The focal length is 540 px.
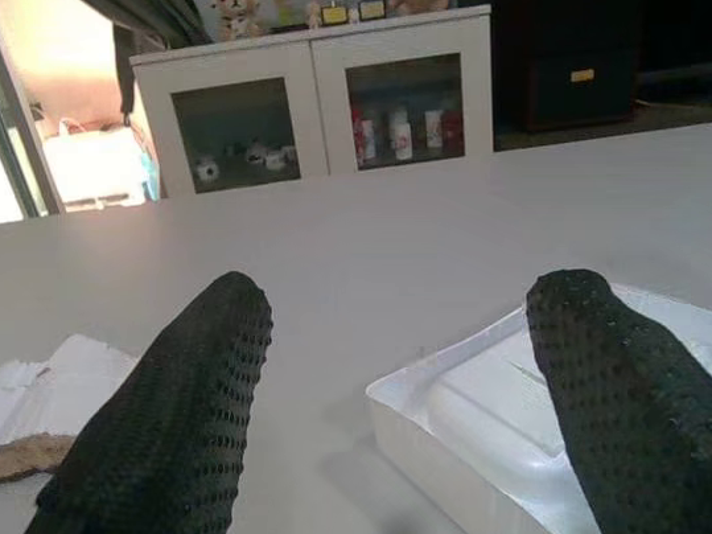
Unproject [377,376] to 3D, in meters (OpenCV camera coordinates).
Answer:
(0.010, 0.054, 0.264)

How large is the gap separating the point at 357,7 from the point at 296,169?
38.1 cm

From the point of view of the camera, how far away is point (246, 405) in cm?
8.8

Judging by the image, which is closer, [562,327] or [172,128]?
[562,327]

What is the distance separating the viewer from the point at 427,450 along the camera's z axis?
196mm

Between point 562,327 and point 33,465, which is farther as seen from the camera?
point 33,465

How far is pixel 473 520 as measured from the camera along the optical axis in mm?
176

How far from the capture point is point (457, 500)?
0.18m

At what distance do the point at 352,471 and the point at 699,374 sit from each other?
0.17 meters

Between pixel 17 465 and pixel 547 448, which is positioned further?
pixel 17 465

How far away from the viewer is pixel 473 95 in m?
1.01

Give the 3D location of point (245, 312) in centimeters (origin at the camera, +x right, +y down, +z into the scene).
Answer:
(-1.9, 0.8, 8.9)

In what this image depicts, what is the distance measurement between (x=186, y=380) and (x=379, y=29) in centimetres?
99.3

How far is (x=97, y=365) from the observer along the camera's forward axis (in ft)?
0.99

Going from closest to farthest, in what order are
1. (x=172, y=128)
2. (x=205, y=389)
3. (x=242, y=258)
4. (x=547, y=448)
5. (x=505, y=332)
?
1. (x=205, y=389)
2. (x=547, y=448)
3. (x=505, y=332)
4. (x=242, y=258)
5. (x=172, y=128)

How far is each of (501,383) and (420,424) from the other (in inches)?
1.42

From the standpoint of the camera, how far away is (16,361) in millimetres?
324

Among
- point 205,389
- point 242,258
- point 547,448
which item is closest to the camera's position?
point 205,389

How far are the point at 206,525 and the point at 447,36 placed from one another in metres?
1.02

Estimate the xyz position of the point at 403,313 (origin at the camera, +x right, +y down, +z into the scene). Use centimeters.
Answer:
(2.8, 2.8, 31.9)

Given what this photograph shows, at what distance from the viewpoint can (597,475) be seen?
0.08 metres

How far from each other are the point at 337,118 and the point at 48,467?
0.87 m

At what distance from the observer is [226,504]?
0.07 metres
